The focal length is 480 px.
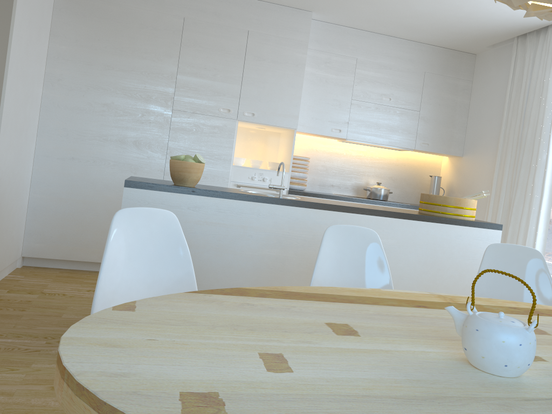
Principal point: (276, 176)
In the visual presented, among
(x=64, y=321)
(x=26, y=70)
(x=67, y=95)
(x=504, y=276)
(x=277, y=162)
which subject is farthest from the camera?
(x=277, y=162)

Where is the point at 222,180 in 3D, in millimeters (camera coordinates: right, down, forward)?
(-506, 32, 4499)

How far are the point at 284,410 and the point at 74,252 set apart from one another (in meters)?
3.92

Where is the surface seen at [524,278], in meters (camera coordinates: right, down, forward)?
(1.17, 0.48, 2.24)

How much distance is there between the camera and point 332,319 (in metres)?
1.25

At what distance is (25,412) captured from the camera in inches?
75.8

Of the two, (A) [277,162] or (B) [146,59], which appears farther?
(A) [277,162]

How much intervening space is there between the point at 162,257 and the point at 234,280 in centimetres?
101

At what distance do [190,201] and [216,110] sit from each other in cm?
196

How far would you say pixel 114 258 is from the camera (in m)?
1.64

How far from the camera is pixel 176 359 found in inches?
34.1

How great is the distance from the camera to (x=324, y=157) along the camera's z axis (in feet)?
17.6

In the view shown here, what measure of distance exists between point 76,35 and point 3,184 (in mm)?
1509

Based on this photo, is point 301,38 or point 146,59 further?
point 301,38

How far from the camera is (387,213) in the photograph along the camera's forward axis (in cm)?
294

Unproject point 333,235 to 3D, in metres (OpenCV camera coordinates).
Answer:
(0.25, 0.26, 2.12)

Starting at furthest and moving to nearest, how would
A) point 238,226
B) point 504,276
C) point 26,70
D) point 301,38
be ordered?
point 301,38 > point 26,70 > point 238,226 > point 504,276

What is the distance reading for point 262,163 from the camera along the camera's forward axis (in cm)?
518

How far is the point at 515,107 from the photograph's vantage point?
14.9 feet

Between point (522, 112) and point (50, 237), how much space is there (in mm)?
4399

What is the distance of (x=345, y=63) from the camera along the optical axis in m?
4.96

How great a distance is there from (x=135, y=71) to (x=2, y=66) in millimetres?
1385
